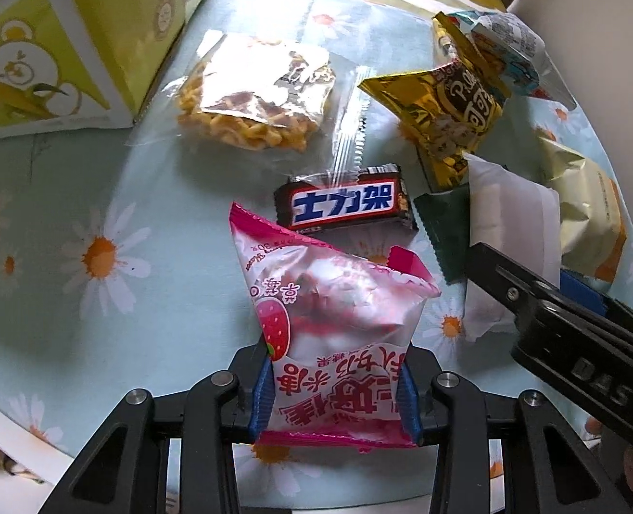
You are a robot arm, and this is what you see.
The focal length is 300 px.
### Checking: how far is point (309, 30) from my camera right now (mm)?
187 millimetres.

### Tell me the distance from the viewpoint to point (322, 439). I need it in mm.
91 millimetres.

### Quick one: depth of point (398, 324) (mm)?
84 millimetres.

